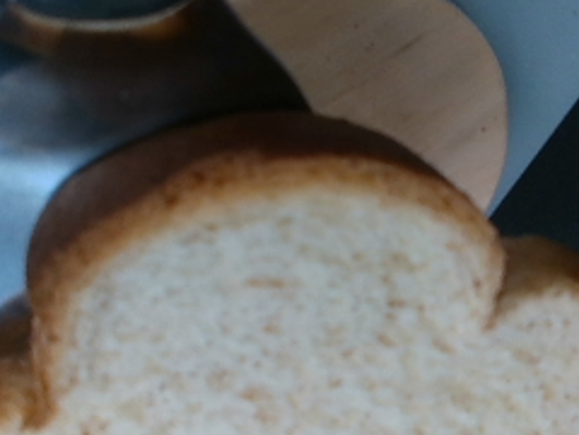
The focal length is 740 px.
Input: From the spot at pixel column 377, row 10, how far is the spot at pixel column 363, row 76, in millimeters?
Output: About 16mm apart.
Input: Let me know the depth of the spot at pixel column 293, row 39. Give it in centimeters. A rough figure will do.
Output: It's 18cm away.
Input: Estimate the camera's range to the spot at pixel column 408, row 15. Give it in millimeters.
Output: Looks like 184mm.
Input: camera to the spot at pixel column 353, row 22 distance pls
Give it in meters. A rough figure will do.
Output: About 0.18m.
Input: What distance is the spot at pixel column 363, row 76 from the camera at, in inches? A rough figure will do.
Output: I'd estimate 7in.
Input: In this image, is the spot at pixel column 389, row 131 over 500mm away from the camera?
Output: No.
